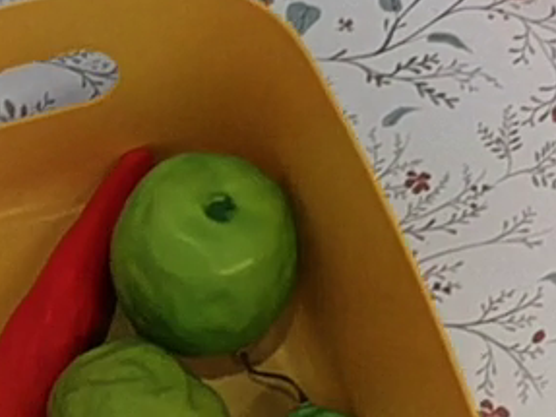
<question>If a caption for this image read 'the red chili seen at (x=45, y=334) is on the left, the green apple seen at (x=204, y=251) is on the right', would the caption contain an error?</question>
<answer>No</answer>
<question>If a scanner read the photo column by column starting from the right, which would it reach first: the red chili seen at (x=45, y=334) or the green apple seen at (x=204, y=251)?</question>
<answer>The green apple</answer>
